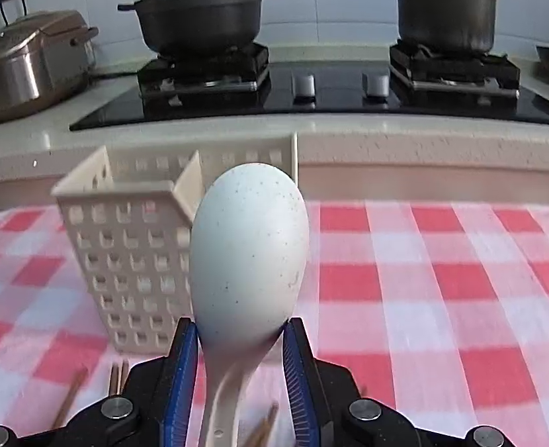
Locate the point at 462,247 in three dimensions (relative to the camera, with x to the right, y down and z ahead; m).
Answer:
(0.201, 0.024, 0.403)

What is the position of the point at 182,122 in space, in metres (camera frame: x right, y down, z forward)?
(-0.121, -0.135, 0.522)

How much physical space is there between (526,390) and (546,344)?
5.8 cm

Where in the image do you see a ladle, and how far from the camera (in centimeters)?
[248,257], 10.9 centimeters

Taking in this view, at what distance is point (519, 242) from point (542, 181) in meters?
0.126

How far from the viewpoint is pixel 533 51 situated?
2.892 feet

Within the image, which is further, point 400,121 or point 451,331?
point 400,121

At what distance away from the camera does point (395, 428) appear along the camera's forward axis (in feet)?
0.231

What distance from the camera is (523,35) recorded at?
865 mm

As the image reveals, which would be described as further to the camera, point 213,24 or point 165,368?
point 213,24

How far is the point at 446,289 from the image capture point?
1.140 feet

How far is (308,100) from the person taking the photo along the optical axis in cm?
55.4

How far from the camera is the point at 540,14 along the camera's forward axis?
2.710 feet

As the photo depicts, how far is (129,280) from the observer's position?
0.836ft

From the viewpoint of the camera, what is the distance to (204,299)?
0.114 metres

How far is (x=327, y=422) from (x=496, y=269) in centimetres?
36.2

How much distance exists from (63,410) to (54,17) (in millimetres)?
819

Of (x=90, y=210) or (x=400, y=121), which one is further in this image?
(x=400, y=121)
